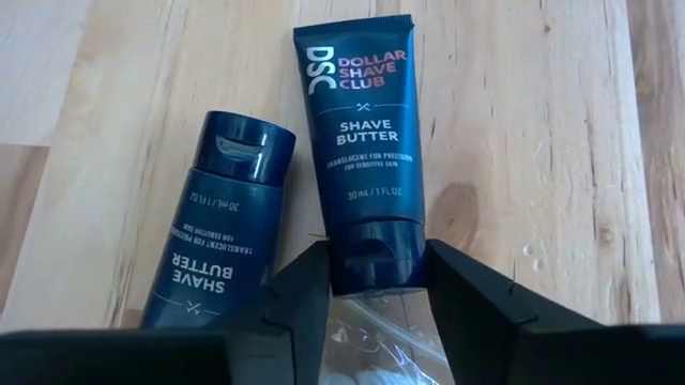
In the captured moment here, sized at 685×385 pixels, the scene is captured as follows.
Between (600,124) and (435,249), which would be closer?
(435,249)

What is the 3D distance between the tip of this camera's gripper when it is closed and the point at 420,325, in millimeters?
28

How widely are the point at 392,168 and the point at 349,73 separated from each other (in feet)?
0.123

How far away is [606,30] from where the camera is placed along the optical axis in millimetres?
134

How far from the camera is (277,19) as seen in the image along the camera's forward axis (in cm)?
14.3

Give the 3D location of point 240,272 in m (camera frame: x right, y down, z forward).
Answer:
(-0.032, 0.023, 0.102)

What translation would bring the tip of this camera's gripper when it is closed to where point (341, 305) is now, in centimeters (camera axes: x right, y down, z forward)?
(-1.3, 1.9, 0.6)

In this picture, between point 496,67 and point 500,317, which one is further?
point 496,67

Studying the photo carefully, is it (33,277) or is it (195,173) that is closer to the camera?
(195,173)

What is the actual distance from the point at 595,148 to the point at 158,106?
0.165 meters

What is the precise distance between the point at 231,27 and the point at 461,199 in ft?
0.377

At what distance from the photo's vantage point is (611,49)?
13.2 cm

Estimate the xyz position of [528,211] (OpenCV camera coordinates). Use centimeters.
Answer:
(6.2, 0.7, 12.0)

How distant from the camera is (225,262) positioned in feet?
0.330

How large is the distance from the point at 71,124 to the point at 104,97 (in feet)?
0.054

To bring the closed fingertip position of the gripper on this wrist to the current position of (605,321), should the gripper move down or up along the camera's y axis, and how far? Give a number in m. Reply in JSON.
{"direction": "down", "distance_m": 0.023}

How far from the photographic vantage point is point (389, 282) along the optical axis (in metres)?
0.093

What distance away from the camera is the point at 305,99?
0.394ft

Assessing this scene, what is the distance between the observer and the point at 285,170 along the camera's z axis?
0.110 metres

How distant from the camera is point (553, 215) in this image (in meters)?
0.120

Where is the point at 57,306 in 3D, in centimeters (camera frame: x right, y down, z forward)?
(-10.3, 4.0, 12.1)

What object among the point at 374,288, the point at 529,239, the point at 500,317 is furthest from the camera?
the point at 529,239

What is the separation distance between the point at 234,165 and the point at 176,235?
2.8 cm

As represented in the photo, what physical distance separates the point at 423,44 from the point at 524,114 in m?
0.047

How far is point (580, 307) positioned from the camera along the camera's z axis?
4.44 inches

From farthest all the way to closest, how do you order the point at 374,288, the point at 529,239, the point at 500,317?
the point at 529,239 > the point at 374,288 > the point at 500,317

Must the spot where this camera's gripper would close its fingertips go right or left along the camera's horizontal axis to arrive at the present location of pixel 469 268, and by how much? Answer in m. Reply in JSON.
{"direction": "right", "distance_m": 0.018}
